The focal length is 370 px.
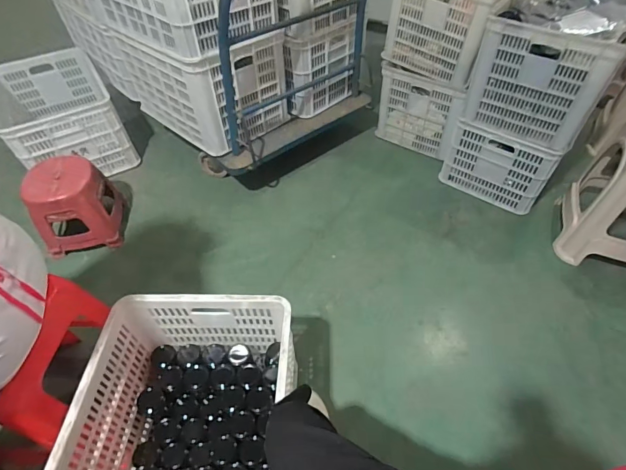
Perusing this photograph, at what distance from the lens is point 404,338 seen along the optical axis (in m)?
1.205

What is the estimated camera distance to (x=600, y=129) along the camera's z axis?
1632mm

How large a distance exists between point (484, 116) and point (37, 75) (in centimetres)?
189.4

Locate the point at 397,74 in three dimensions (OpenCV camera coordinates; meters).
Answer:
(0.358, -0.667, 1.591)

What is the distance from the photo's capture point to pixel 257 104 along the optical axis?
56.67 inches

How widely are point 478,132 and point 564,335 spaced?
2.521 ft

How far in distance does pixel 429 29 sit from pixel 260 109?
2.295 feet

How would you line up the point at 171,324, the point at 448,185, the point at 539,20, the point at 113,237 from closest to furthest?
1. the point at 171,324
2. the point at 539,20
3. the point at 113,237
4. the point at 448,185

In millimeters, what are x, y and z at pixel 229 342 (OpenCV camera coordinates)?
(-236, 306, 1041)

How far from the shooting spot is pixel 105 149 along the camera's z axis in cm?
159.0

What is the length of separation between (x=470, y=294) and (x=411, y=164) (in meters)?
0.659

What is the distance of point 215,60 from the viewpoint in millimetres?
1220

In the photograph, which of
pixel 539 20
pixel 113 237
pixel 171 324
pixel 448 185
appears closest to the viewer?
pixel 171 324

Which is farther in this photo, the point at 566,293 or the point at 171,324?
the point at 566,293

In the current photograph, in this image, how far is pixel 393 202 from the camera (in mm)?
1515

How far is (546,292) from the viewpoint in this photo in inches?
47.82

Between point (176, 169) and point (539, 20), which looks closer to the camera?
point (539, 20)

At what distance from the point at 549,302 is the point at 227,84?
1287 millimetres

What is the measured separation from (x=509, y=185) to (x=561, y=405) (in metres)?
0.813

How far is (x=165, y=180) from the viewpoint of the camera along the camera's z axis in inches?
65.39

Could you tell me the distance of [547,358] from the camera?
1.072 m

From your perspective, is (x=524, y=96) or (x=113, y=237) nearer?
(x=524, y=96)

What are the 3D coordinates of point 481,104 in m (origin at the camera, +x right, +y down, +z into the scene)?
(0.595, -0.455, 1.310)
